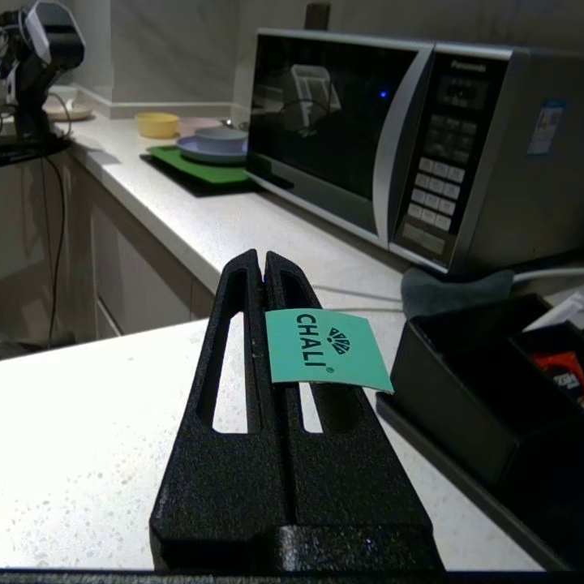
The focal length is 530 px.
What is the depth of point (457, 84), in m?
0.571
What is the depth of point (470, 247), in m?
0.624
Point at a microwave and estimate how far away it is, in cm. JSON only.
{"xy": [452, 147], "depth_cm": 59.2}
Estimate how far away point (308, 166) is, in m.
0.809
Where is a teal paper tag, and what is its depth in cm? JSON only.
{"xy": [322, 341], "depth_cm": 9.4}
